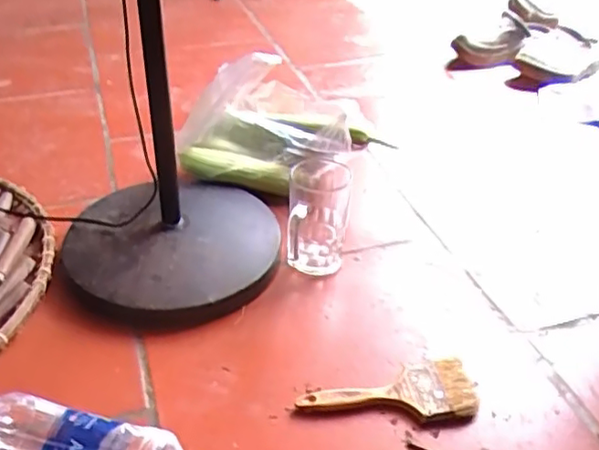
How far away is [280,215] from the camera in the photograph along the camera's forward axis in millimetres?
913

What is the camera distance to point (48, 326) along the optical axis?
72.8 cm

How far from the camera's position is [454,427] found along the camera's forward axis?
627 millimetres

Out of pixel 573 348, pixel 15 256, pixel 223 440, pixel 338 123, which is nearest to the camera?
pixel 223 440

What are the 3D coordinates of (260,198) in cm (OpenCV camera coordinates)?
(-5.5, -3.8, 91.3)

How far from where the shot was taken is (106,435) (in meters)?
0.56

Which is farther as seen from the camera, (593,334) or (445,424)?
(593,334)

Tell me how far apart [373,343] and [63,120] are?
28.99 inches

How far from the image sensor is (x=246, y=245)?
0.81m

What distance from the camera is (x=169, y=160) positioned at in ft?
2.50

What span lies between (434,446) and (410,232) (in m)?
0.38

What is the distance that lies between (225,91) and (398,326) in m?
0.38

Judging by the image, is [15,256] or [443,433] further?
[15,256]

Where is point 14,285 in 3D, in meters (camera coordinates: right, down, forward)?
(-0.336, 0.072, 0.749)

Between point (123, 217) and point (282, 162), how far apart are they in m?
0.24

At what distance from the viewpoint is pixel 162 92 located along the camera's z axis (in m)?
0.69

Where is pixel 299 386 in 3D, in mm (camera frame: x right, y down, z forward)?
(-1, 166, 661)

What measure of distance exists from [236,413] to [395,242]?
373 millimetres

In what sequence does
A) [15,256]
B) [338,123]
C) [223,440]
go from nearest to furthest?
[223,440] < [15,256] < [338,123]

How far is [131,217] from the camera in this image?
827 mm

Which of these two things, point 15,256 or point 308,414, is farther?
point 15,256

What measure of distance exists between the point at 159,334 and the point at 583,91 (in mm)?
1102

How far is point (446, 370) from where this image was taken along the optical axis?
66.8 cm
